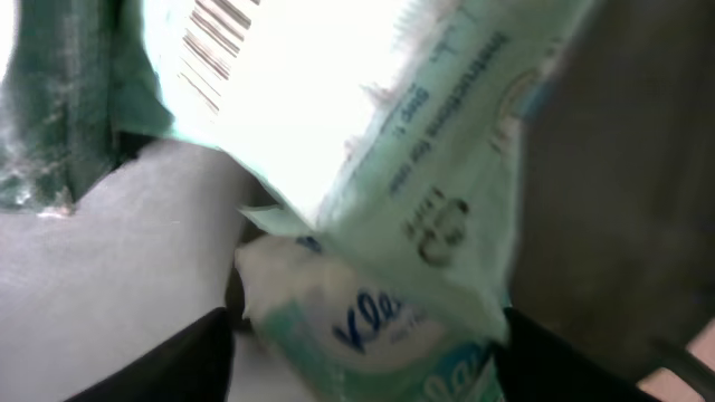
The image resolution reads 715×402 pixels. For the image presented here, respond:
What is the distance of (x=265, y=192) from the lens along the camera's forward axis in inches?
3.34

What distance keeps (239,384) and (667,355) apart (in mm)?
143

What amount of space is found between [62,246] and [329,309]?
0.06 metres

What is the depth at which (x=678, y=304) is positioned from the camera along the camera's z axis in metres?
0.12

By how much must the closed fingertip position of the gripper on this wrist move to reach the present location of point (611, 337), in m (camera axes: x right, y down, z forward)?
(0.090, 0.015, 0.032)

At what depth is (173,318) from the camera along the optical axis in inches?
3.68

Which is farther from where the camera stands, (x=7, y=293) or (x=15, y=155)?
(x=7, y=293)

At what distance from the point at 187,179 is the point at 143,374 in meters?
0.04

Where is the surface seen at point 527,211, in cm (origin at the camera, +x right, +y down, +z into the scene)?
(4.8, 0.3, 10.3)

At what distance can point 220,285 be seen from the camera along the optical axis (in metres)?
0.09

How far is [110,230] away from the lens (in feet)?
0.27

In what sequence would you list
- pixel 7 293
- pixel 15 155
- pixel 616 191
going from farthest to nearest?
pixel 616 191
pixel 7 293
pixel 15 155

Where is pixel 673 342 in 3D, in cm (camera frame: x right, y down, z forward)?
(10.9, 4.9, 12.5)

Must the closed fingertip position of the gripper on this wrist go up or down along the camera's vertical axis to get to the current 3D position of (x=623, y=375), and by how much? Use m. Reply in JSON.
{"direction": "down", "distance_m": 0.029}

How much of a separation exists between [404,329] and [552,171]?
0.205ft

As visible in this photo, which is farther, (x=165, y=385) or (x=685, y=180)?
(x=685, y=180)

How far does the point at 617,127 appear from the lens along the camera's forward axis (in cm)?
9.8

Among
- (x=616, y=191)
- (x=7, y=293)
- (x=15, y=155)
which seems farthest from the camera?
(x=616, y=191)

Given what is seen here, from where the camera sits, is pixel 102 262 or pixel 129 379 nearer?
pixel 129 379

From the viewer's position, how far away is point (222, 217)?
8.5cm

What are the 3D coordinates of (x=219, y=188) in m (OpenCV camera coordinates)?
(-0.032, -0.003, 0.082)

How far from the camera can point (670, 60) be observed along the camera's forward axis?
9.3 centimetres

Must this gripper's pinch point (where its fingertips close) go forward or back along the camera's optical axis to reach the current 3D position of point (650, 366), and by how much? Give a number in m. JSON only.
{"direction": "forward", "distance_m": 0.031}

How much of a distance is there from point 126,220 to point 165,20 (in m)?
0.05

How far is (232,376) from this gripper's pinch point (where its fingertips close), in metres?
0.04

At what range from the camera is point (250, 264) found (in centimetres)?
7.4
